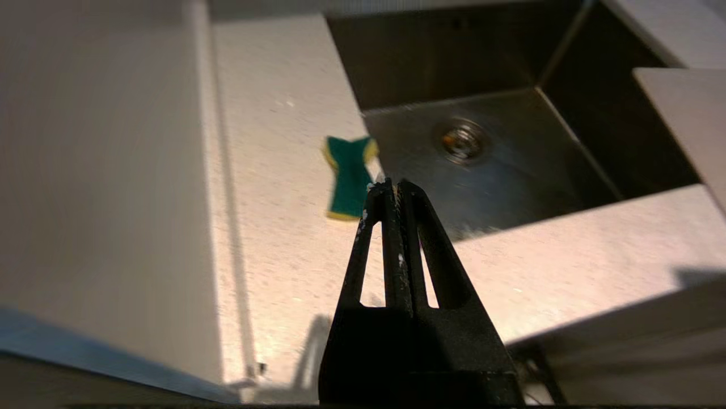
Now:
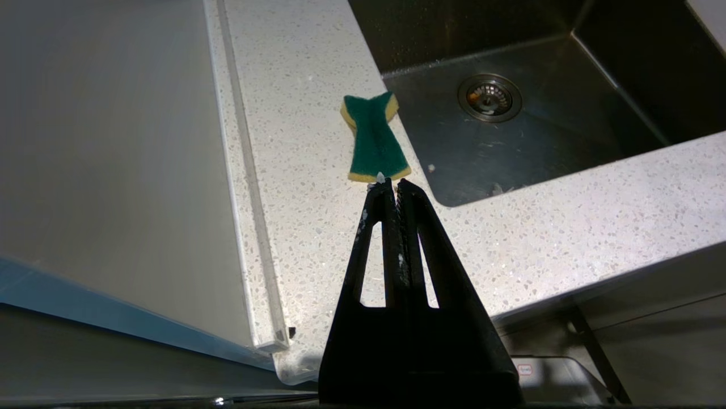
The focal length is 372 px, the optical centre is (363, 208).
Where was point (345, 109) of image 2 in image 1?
[327, 149]
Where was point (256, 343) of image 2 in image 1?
[226, 380]
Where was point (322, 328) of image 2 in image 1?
[292, 364]
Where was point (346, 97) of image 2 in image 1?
[328, 138]
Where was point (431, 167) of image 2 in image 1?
hidden
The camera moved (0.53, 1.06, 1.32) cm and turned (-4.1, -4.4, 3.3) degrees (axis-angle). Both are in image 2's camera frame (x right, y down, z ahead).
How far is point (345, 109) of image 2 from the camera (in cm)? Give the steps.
Same point in image 1: (327, 149)
Lens distortion: small
With the camera's turn undone = (327, 149) rotated by (4.1, 4.4, -3.3) degrees = (351, 123)
Parallax in y = 123 − 109 = 14 px
Pixels from centre = 123 − 208 = -85 px
Depth = (focal length × move down − pixels from centre × move ahead) ÷ parallax = (372 × 1.06 − (-85) × 1.32) ÷ 14 = (394.32 − (-112.2)) ÷ 14 = 506.52 ÷ 14 = 36.2 cm
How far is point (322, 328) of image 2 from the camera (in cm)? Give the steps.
Same point in image 1: (292, 364)
Lens distortion: small
With the camera's turn undone = (292, 364) rotated by (4.1, 4.4, -3.3) degrees = (331, 335)
Parallax in x = 331 − 322 = 9 px, too small to triangulate
Estimated depth ≈ 27.1 cm
